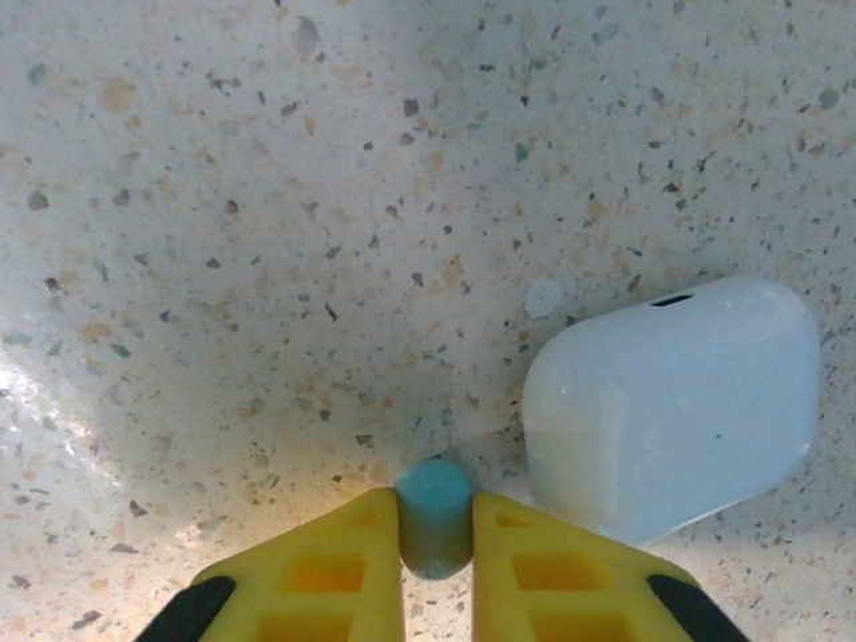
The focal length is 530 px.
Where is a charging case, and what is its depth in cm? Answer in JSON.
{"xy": [670, 408], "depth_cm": 8.6}
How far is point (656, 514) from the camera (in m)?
0.092
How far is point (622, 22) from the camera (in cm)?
8.5
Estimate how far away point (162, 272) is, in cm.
7.4
